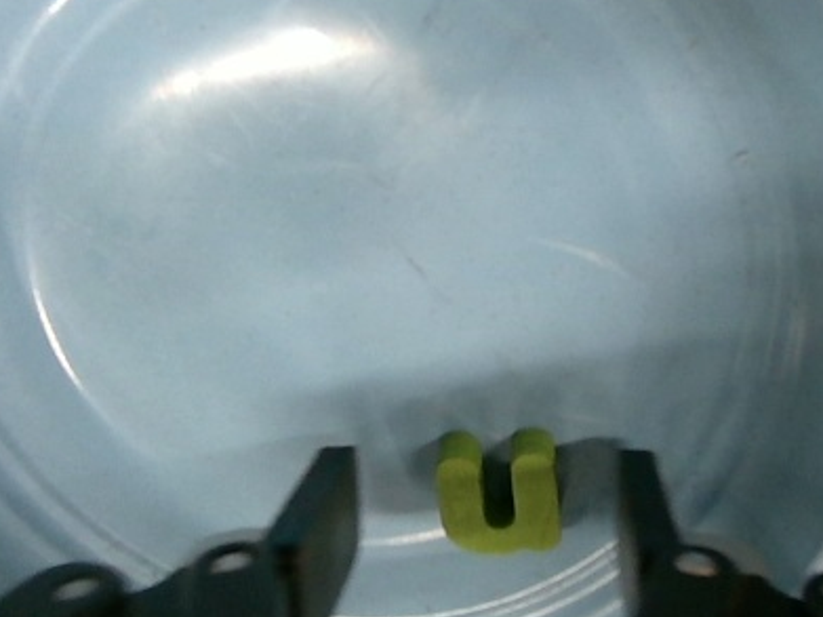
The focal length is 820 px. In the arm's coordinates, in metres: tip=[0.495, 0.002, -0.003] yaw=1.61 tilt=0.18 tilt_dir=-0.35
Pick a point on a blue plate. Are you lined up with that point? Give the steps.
Blue plate: pixel (382, 76)
Where the gripper would land: (483, 521)
Offset right in the image ~ -0.014 m
Offset up in the image ~ 0.089 m
Image right, in the arm's axes = (cos(yaw), sin(yaw)) = (cos(1.61), sin(1.61)) = (-0.039, 0.999)
Image up, in the arm's axes = (-sin(yaw), cos(yaw)) = (-0.999, -0.039)
Move = offset right * image right + offset up * image up = -0.014 * (-0.039, 0.999) + 0.089 * (-0.999, -0.039) = (-0.088, -0.017) m
Target = tip + move = (0.495, 0.002) + (-0.088, -0.017) = (0.407, -0.015) m
Distance to move = sqrt((-0.088)**2 + (-0.017)**2) = 0.090 m
Lined up (within 0.02 m)? 0.090 >= 0.02, so no
